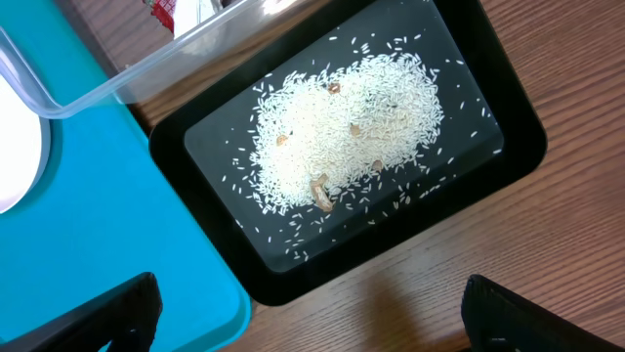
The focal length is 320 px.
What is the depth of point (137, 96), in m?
0.259
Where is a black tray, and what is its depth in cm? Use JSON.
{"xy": [498, 155], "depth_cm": 27.9}
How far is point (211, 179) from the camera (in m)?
0.301
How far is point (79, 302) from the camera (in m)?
0.339
